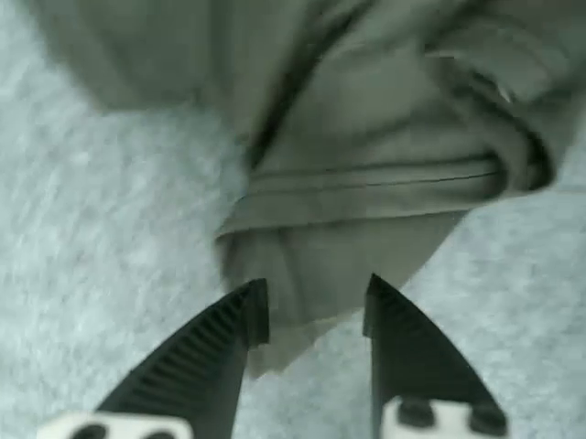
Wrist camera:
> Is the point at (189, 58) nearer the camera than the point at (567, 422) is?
yes
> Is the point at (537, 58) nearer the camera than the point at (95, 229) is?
yes
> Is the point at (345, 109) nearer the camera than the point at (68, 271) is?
yes
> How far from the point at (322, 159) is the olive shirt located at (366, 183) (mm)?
20
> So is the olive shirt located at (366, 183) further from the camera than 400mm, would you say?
no
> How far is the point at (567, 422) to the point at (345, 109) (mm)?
173
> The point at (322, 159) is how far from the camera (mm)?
164
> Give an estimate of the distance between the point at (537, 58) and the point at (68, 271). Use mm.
204
